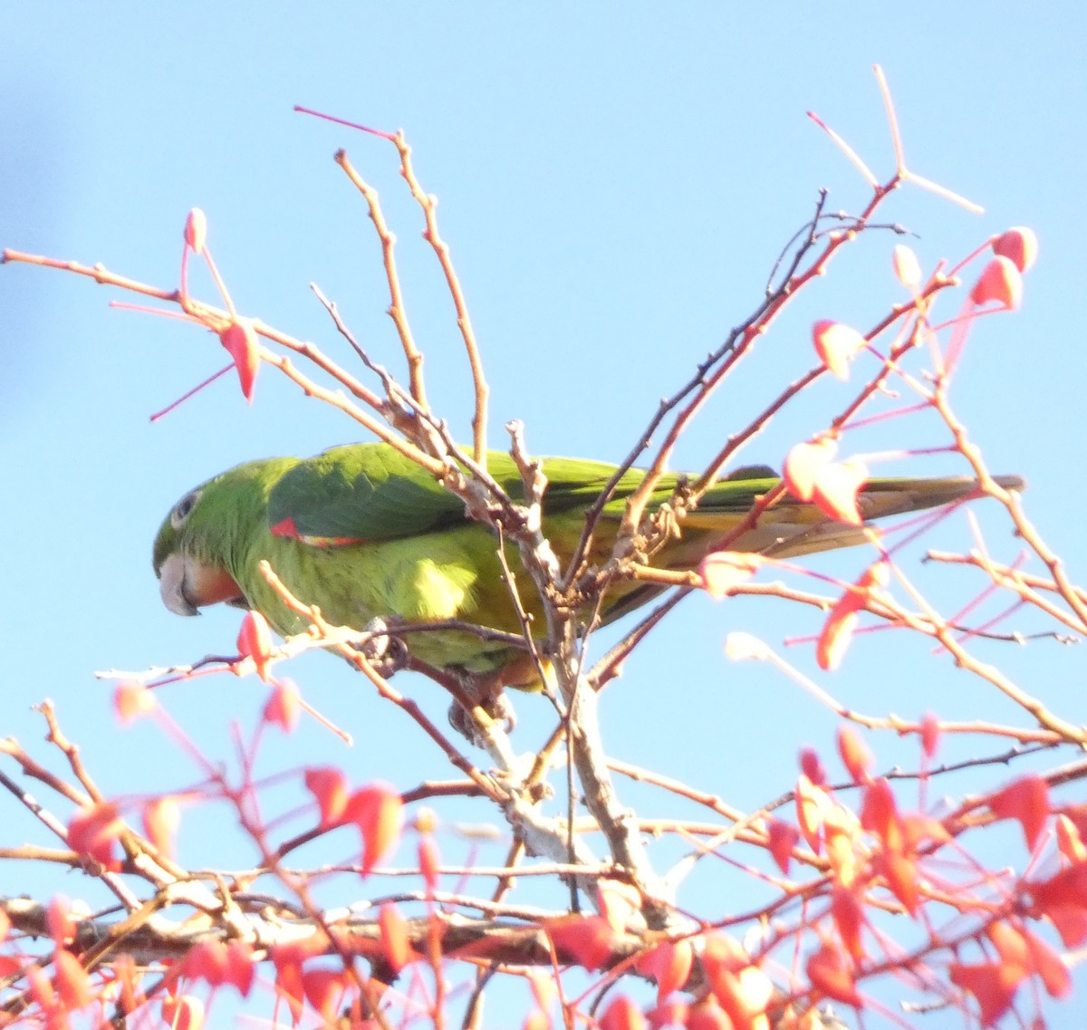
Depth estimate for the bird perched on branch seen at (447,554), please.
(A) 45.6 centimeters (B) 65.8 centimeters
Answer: B
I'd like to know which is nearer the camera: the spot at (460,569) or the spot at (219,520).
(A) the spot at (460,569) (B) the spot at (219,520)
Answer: A
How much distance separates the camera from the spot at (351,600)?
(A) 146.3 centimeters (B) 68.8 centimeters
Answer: B
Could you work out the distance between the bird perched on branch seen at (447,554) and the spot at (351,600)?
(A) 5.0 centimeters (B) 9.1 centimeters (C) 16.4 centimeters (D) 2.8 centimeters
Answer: A
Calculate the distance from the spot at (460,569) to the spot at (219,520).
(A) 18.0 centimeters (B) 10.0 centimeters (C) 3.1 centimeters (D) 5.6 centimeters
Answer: A
